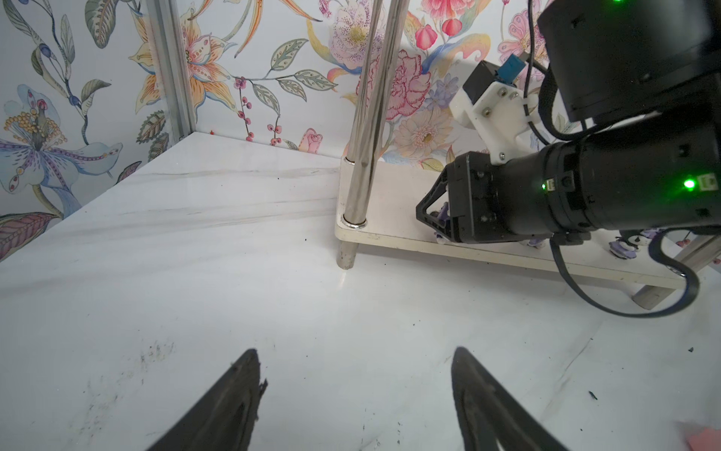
pixel <654, 357> to pixel <213, 303> depth separation:
5.7 cm
sensor-to-pixel <195, 393> distance:
19.4 cm
distance from camera to pixel <138, 138>:
46.7 cm
range pixel <270, 235> to pixel <654, 357>:
50.2 cm
depth at pixel <453, 348>:
26.6 cm
depth gap pixel <101, 162> vs pixel <270, 235>:
5.6 cm
